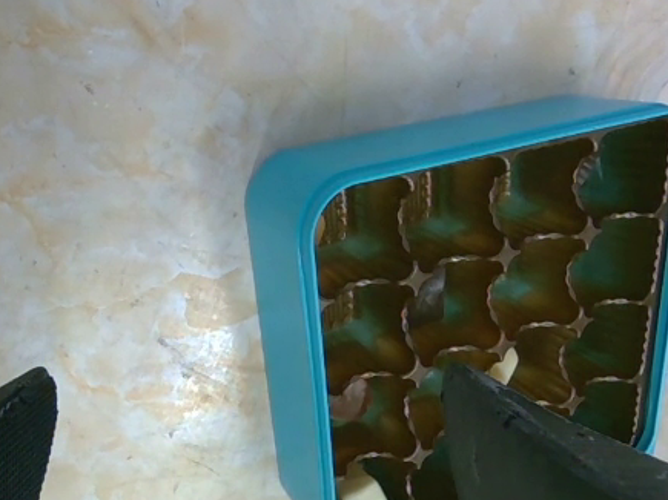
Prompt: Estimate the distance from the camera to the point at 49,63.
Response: 23.0 cm

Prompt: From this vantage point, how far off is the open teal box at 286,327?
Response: 26.5 cm

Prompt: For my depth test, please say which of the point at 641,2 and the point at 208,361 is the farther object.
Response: the point at 641,2

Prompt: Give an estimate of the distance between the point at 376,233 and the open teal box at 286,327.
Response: 5.5 cm

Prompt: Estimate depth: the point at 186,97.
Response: 25.5 cm

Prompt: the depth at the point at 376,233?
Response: 28.2 cm

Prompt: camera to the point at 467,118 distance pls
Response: 30.4 cm

